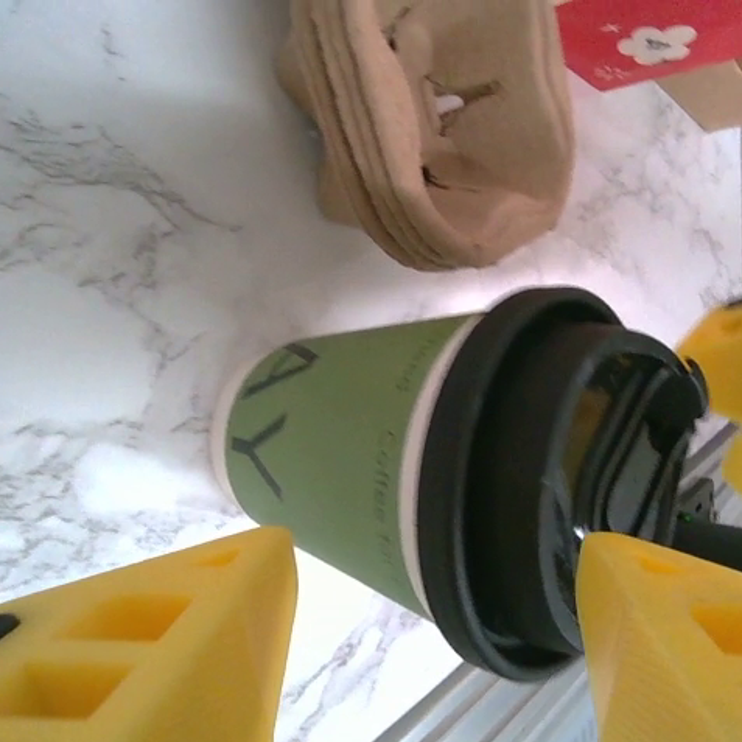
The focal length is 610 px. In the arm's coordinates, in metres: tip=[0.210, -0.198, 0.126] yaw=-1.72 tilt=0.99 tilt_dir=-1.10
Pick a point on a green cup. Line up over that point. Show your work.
Green cup: at (350, 451)
Going straight down, the gripper lands at: (119, 471)
Gap right in the image ≈ 0.014 m
Gap up in the image ≈ 0.012 m
Image right, in the arm's axes = (cos(yaw), sin(yaw)) = (cos(-1.72), sin(-1.72)) = (-0.149, -0.989)
Image up, in the arm's axes = (-sin(yaw), cos(yaw)) = (0.989, -0.149)
Move = gap right × image right + gap up × image up = 0.014 × (-0.149, -0.989) + 0.012 × (0.989, -0.149) = (0.010, -0.016) m
New position = tip + move = (0.210, -0.198) + (0.010, -0.016) = (0.220, -0.214) m
Length of the move = √(0.010² + (-0.016)²) = 0.019 m
Lined up before moving (within 0.02 m)? 0.019 < 0.02, so yes
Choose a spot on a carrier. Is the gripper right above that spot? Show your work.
Carrier: at (436, 125)
Going straight down, the gripper lands at: (119, 471)
Gap right in the image ≈ 0.103 m
Gap up in the image ≈ 0.123 m
Image right, in the arm's axes = (cos(yaw), sin(yaw)) = (cos(-1.72), sin(-1.72)) = (-0.149, -0.989)
Image up, in the arm's axes = (-sin(yaw), cos(yaw)) = (0.989, -0.149)
Move = gap right × image right + gap up × image up = 0.103 × (-0.149, -0.989) + 0.123 × (0.989, -0.149) = (0.106, -0.120) m
New position = tip + move = (0.210, -0.198) + (0.106, -0.120) = (0.316, -0.318) m
Length of the move = √(0.106² + (-0.120)²) = 0.160 m
Lined up (within 0.02 m)? 0.160 ≥ 0.02, so no
